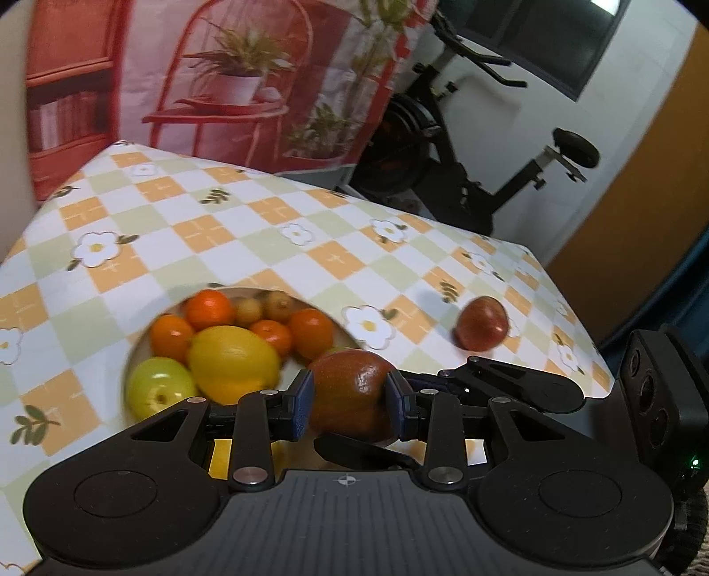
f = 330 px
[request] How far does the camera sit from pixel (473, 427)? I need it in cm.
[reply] 9.5 cm
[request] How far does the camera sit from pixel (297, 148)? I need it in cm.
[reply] 102.9 cm
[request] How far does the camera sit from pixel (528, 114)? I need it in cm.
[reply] 113.9 cm
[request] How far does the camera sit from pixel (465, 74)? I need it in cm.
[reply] 122.5 cm
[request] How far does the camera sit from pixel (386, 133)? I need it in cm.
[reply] 130.2 cm
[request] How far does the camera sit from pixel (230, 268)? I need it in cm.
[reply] 31.6 cm
